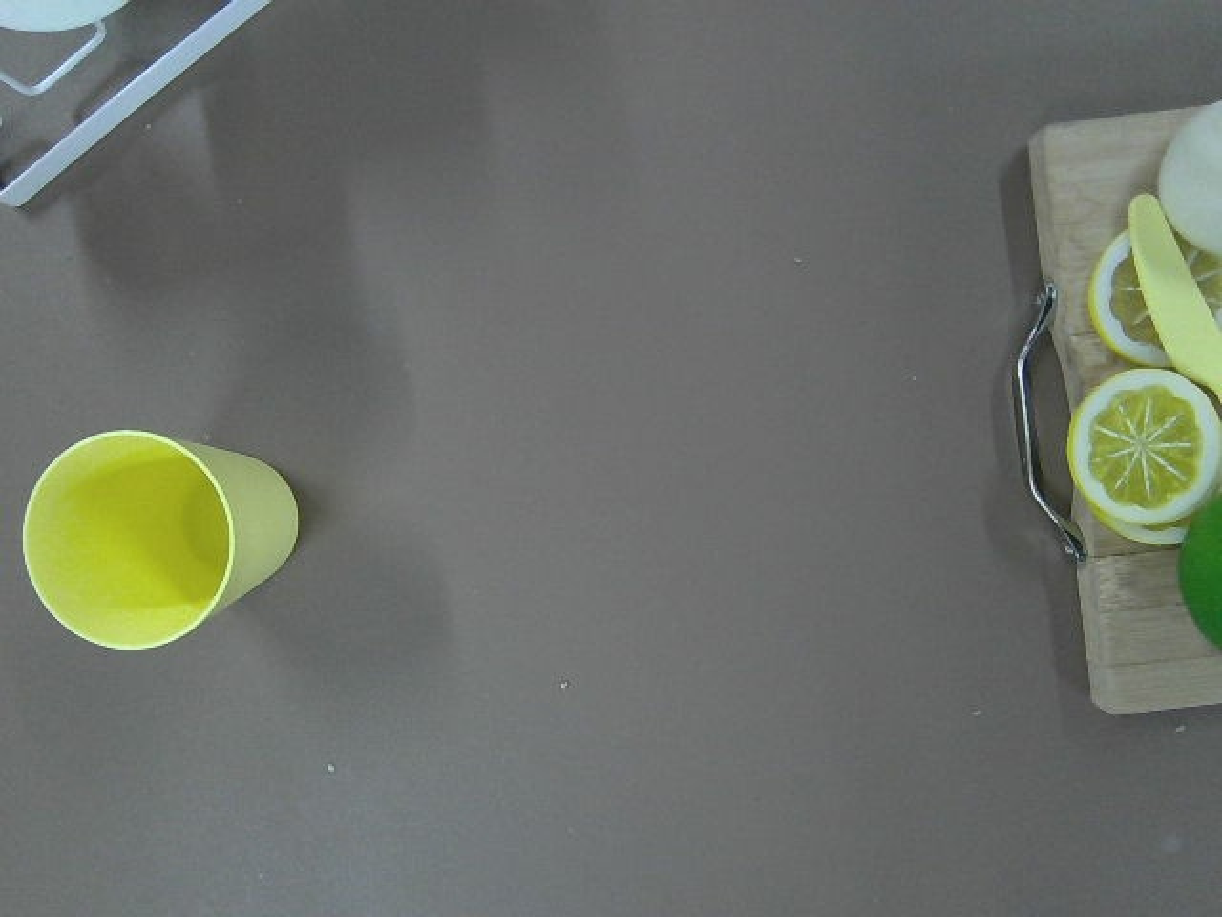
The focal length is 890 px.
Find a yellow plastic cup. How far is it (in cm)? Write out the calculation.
Position in the image: (134, 539)
Edges: (134, 650), (179, 443)
Size in the image = √((179 - 134)² + (650 - 443)²) = 212 px
True size ≈ 8.4 cm
Depth = focal length · true size / size in the image = 890 · 8.4 / 212 = 35.3 cm
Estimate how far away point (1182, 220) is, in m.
0.336
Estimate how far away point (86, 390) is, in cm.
39.1
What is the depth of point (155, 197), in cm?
38.8
